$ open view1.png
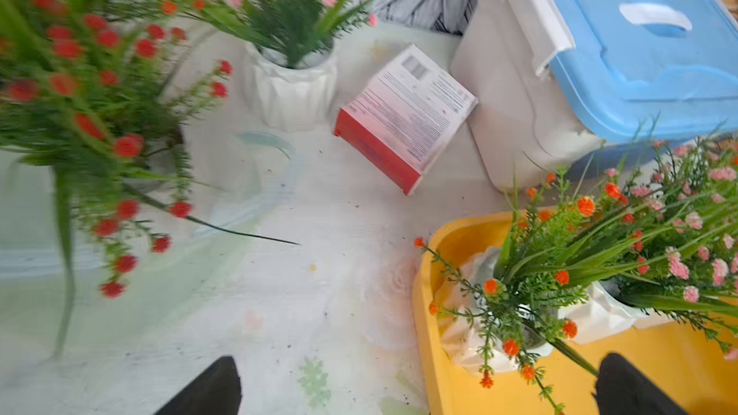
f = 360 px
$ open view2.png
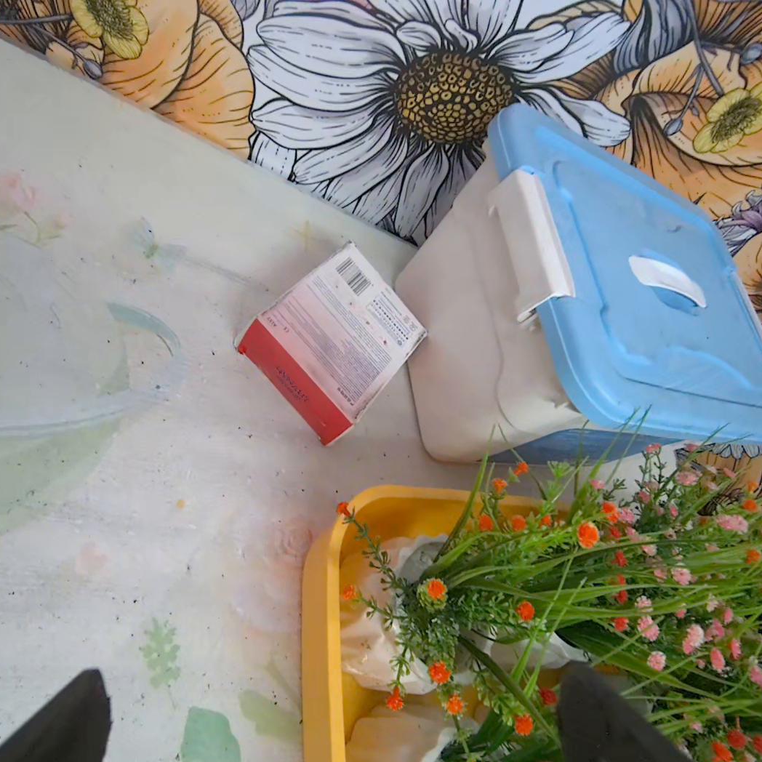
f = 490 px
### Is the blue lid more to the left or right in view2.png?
right

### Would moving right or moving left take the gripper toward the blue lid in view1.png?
right

